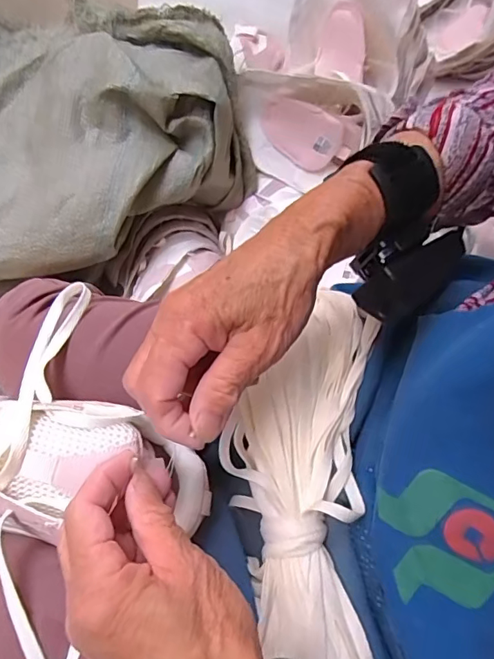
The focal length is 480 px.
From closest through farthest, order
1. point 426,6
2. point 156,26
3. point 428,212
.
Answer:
point 428,212
point 156,26
point 426,6

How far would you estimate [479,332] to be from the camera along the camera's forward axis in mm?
268

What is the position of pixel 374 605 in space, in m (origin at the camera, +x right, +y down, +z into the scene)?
(0.077, 0.171, 0.300)

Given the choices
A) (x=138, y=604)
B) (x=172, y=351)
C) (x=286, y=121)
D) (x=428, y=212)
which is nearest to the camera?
(x=138, y=604)

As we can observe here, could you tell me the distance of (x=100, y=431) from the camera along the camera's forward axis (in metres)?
0.280

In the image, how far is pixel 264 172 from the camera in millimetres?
727

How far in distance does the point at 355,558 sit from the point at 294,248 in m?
0.202

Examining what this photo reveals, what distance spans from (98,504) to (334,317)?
22.4 cm

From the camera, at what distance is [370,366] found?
0.352 m

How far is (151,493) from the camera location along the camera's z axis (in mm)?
227

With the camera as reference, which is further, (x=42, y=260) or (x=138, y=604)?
(x=42, y=260)

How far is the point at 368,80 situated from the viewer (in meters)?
0.758

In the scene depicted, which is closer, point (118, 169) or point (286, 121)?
point (118, 169)

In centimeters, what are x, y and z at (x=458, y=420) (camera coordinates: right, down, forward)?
(10.3, 4.6, 25.3)

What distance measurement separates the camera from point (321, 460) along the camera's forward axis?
1.043ft

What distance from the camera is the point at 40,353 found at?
1.000 ft

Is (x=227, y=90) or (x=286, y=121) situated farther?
(x=286, y=121)

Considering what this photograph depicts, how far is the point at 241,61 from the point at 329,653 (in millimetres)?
762

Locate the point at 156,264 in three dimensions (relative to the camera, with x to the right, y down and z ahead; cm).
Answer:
(-12.6, -8.7, 65.2)

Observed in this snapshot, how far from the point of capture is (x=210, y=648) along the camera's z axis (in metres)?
0.176

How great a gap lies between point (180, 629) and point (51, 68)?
60.7 cm

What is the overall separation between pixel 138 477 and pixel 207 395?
54mm

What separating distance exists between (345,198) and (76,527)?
20.1cm
